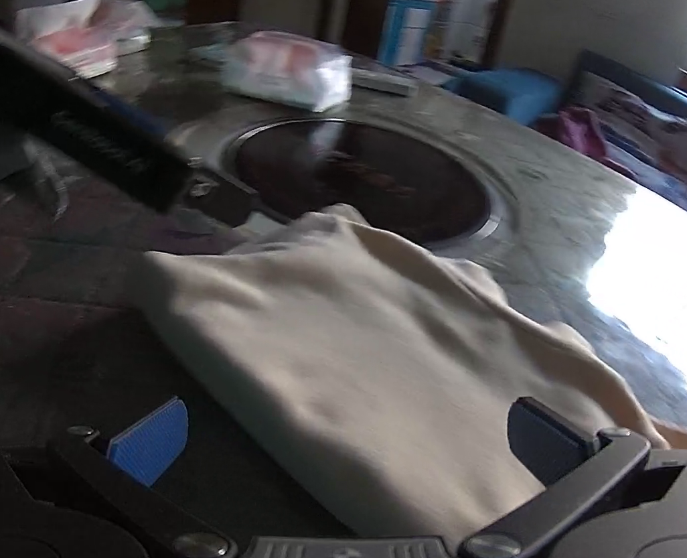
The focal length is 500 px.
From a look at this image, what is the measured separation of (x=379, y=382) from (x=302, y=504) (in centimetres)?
6.2

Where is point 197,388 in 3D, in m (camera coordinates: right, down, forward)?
(-0.066, 0.050, 0.215)

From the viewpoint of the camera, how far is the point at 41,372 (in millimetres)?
202

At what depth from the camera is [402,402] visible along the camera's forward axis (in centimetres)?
20.3

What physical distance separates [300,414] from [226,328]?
52 mm

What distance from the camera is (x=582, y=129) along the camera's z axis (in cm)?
142.2

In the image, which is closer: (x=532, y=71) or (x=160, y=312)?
(x=160, y=312)

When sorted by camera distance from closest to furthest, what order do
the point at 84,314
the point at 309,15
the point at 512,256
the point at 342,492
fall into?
the point at 342,492, the point at 84,314, the point at 512,256, the point at 309,15

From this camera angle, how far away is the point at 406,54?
3.331m

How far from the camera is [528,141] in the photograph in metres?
0.584

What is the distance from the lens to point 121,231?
0.969ft

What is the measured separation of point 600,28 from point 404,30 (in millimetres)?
1752

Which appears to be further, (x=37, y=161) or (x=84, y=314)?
(x=84, y=314)

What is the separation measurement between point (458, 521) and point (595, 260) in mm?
295

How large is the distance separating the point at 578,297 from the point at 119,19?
0.658 meters

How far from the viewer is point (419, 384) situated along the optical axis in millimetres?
215

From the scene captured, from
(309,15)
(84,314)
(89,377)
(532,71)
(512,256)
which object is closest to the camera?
(89,377)

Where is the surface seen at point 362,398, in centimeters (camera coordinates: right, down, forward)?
(0.8, 4.9, 20.0)

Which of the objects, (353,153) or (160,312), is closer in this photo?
(160,312)

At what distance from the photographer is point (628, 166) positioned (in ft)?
4.600

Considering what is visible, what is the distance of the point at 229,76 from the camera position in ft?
1.662

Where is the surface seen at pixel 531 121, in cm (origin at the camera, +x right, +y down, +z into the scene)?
(60.9, -51.1, 148.2)

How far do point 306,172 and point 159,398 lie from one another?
0.250 metres
